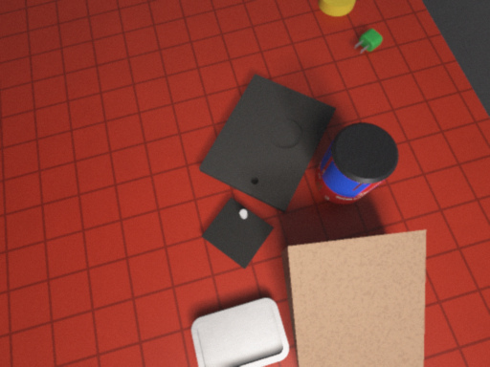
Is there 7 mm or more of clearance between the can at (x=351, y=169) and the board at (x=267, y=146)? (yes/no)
yes

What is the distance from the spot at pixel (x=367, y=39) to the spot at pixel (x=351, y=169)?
278 mm

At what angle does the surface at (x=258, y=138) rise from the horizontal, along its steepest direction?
0 degrees

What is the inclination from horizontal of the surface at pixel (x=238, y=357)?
0 degrees

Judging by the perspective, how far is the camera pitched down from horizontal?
73 degrees

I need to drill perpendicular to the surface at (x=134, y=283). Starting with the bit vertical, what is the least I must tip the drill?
0 degrees

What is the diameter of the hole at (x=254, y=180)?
11 mm

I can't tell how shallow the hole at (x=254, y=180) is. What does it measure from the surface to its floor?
10 mm

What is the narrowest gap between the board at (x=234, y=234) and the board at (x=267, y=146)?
16 mm

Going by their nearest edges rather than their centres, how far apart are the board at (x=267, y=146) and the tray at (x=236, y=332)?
115 mm

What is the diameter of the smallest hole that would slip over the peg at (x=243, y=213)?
10 mm

